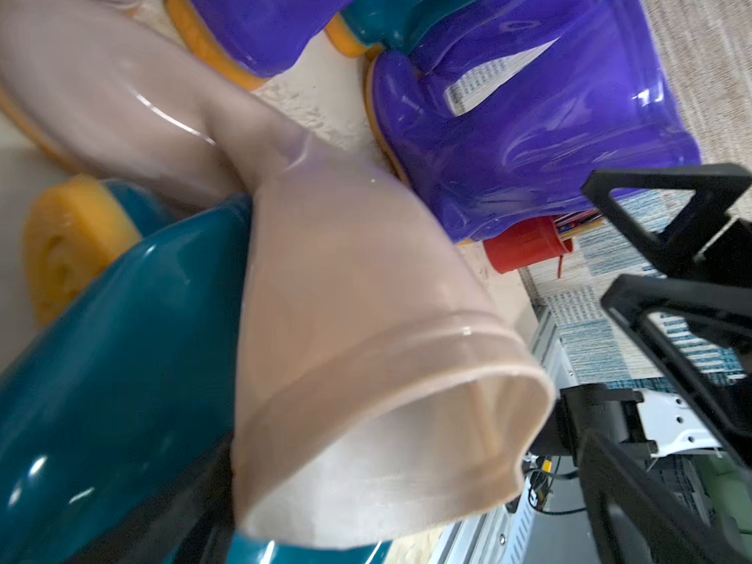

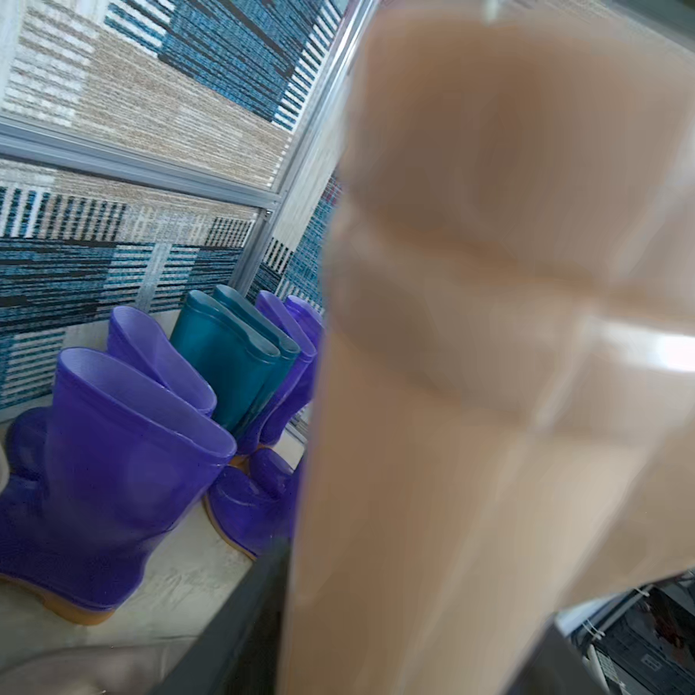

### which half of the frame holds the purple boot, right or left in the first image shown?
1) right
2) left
1

